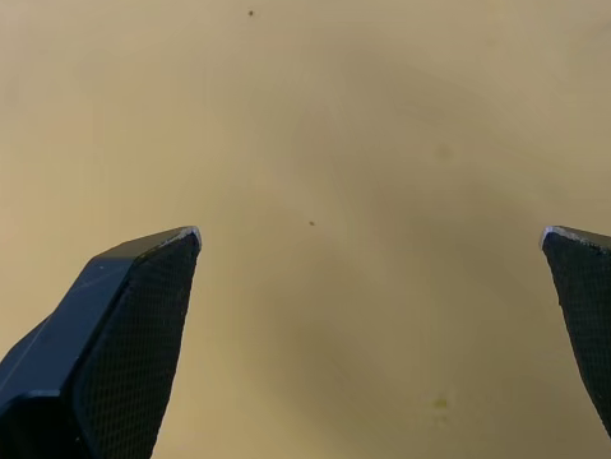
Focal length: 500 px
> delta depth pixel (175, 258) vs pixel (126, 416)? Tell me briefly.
by 20 millimetres
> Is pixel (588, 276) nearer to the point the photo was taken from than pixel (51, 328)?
no
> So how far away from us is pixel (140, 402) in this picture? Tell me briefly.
Pixel (140, 402) sits about 74 millimetres away.
